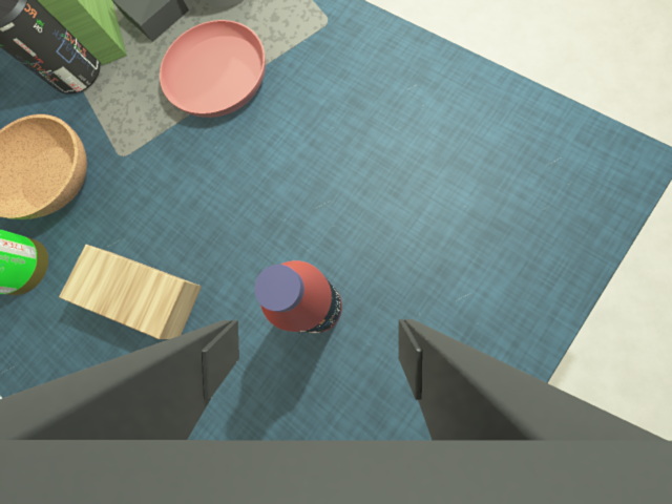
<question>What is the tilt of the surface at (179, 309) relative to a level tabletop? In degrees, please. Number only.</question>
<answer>90</answer>
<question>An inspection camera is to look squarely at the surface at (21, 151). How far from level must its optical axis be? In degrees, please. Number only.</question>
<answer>40</answer>
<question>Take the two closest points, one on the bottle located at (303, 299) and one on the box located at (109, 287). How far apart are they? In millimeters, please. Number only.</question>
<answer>105</answer>
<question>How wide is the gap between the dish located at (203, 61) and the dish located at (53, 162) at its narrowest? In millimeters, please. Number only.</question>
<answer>114</answer>
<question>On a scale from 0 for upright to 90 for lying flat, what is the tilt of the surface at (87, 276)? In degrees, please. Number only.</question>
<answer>90</answer>
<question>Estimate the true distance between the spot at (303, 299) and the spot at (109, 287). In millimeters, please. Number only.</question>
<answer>245</answer>
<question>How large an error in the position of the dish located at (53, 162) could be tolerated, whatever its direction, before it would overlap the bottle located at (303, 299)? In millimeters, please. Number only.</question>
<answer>286</answer>
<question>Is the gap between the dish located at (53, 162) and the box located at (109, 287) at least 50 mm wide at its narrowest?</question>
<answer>yes</answer>
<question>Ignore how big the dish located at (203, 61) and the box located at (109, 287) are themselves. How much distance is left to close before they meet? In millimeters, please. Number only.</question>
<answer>188</answer>
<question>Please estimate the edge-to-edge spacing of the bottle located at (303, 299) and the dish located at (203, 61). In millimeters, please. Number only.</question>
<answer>229</answer>
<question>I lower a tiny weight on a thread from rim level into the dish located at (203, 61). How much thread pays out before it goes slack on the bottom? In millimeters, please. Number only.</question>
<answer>17</answer>
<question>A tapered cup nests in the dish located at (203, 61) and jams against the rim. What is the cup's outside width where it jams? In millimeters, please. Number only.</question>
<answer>132</answer>
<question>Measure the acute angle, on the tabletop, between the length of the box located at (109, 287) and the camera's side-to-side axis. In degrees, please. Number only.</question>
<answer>20</answer>
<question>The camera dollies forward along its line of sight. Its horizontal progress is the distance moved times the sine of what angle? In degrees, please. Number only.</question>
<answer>15</answer>
